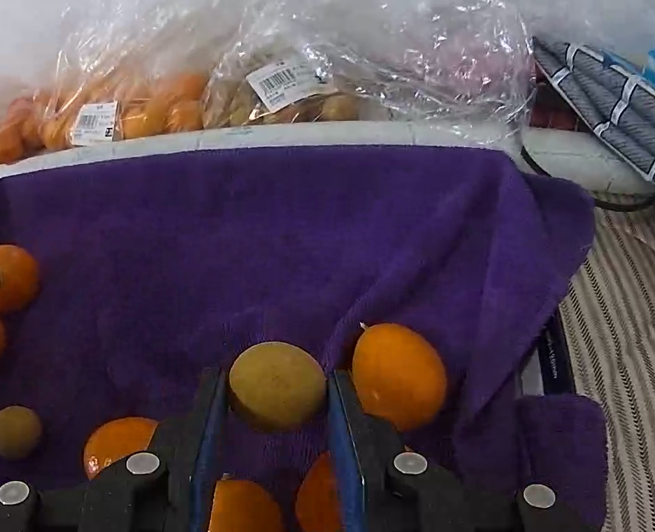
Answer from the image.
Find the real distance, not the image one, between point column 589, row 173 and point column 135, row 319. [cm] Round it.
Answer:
I get 26 centimeters.
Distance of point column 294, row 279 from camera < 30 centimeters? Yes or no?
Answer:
yes
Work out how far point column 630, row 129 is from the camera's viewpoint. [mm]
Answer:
It's 189 millimeters away.
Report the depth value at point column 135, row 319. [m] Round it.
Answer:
It's roughly 0.18 meters from the lens.
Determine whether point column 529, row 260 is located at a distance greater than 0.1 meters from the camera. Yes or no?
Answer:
yes
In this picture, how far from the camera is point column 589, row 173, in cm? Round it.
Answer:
Roughly 21 centimeters.
